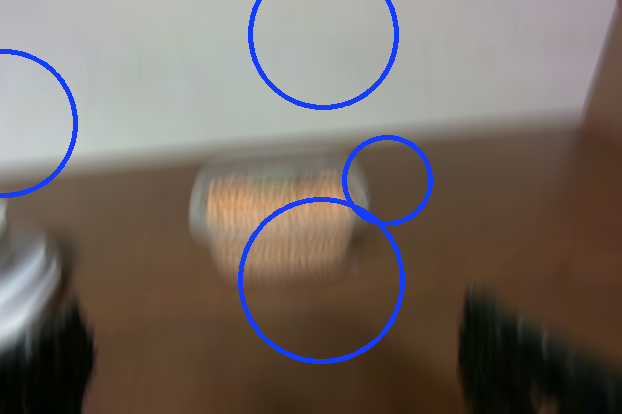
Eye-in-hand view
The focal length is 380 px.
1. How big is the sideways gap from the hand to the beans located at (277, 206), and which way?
0.8 cm right
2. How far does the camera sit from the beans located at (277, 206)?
36.7 cm
